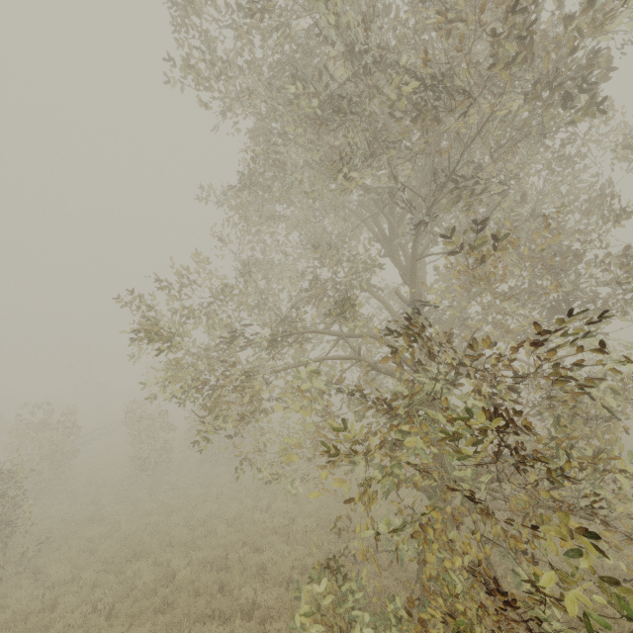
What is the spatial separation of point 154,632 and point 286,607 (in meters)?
3.10

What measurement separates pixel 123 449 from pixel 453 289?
24.1 m

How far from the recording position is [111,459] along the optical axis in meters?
19.7

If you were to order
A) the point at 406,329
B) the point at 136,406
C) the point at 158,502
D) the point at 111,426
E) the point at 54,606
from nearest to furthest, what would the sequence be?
1. the point at 406,329
2. the point at 54,606
3. the point at 158,502
4. the point at 136,406
5. the point at 111,426

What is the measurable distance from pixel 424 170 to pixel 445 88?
3430mm

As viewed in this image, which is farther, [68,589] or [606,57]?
[68,589]

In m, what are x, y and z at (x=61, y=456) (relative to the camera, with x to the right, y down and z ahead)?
(-12.76, 7.01, 15.86)

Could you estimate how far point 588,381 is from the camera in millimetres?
2535

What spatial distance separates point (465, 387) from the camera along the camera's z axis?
3188 cm

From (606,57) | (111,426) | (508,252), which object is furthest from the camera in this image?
(111,426)

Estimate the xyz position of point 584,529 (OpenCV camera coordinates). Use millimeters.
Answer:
(1859, 1481, 2199)

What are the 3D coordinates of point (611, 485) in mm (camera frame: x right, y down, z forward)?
(11026, 6298, 11820)

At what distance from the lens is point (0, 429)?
27141 mm

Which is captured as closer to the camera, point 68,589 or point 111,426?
point 68,589

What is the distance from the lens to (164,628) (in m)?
7.23

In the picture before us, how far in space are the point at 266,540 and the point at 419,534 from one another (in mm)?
9406

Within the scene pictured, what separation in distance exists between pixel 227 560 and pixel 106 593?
3287 mm

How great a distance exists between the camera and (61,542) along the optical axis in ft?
36.7

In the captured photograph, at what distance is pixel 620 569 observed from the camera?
8078 millimetres

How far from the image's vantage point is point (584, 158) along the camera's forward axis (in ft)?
20.7

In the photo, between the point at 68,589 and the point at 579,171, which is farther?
the point at 68,589
